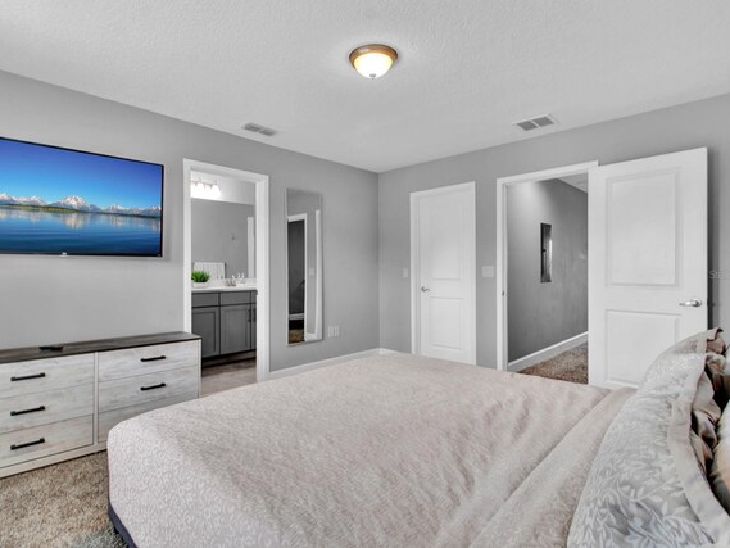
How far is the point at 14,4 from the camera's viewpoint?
1971mm

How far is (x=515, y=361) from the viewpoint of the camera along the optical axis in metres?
4.71

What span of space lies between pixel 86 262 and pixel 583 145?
4254 mm

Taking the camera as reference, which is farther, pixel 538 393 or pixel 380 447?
pixel 538 393

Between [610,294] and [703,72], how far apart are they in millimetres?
1676

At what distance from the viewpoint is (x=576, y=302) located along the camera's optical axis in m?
6.38

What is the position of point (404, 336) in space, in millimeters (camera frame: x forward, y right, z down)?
(5210, 492, 790)

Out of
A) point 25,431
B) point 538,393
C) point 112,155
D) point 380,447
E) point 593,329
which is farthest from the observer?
point 593,329

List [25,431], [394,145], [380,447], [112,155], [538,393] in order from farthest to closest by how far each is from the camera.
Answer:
[394,145] → [112,155] → [25,431] → [538,393] → [380,447]

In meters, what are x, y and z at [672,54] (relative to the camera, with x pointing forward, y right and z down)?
(2.59, 1.86, -1.33)

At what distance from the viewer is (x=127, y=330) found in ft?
10.3

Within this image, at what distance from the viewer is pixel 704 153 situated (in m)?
3.09

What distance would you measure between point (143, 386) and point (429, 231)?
3421 mm

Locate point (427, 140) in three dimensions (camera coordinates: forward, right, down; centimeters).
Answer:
(416, 62, -134)

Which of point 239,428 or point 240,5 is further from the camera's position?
point 240,5

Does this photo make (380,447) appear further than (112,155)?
No

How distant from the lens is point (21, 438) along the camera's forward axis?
2302mm

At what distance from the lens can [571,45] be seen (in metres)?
2.46

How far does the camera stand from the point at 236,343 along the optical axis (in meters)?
5.06

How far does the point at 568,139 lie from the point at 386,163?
198cm

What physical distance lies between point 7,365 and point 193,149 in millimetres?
2134

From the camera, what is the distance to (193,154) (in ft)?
11.7

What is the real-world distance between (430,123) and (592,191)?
151cm
